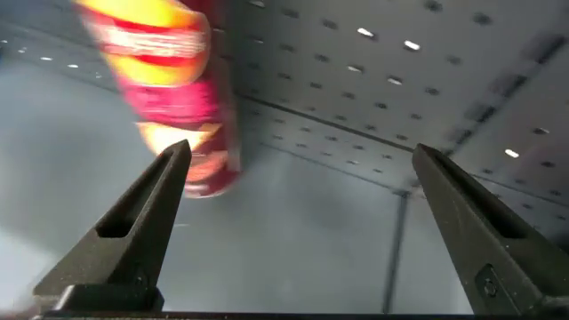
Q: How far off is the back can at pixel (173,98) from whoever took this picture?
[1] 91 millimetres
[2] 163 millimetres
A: 2
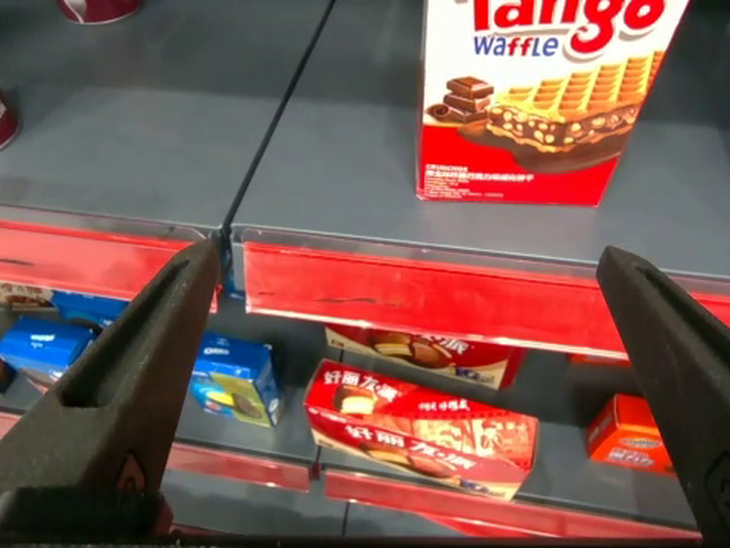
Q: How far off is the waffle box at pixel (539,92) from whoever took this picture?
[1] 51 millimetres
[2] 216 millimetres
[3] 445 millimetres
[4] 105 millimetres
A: 2
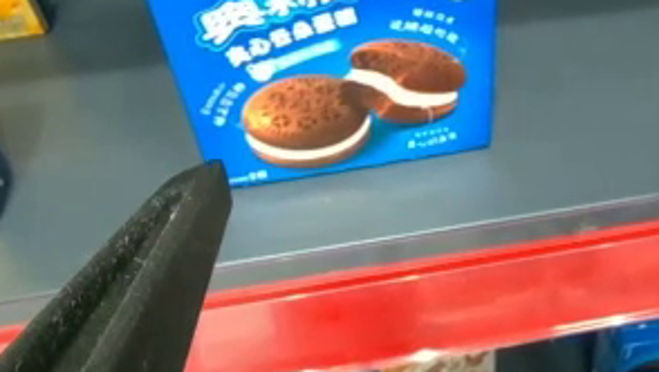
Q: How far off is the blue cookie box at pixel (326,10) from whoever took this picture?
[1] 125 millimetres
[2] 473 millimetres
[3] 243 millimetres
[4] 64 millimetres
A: 3
